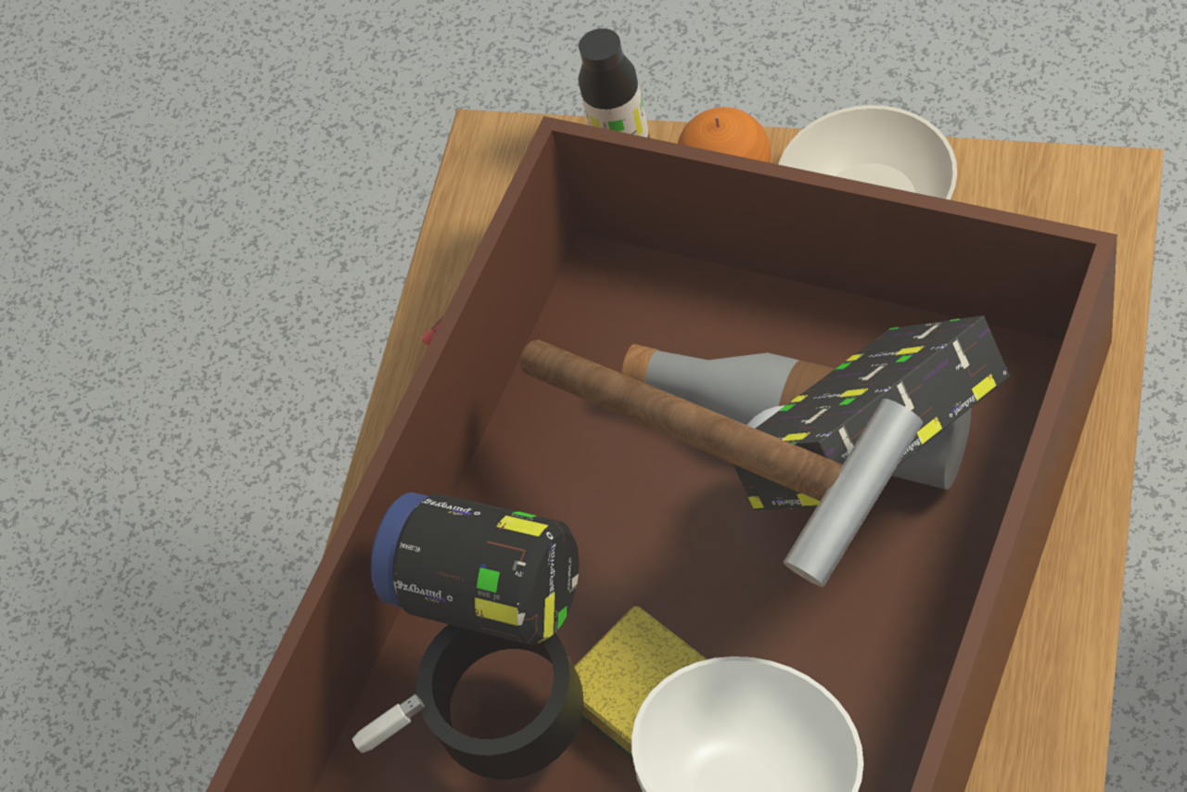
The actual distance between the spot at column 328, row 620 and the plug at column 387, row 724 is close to 0.08 m.
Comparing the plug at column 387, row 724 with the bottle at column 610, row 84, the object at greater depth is the bottle.
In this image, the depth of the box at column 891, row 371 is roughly 1.39 m.
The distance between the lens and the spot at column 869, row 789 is 1.40 m.
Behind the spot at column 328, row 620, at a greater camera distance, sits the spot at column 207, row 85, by 1.34 m.
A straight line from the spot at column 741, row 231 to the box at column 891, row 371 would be 0.24 m long.
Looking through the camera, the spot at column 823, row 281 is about 1.61 m away.
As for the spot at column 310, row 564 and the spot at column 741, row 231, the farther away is the spot at column 310, row 564.
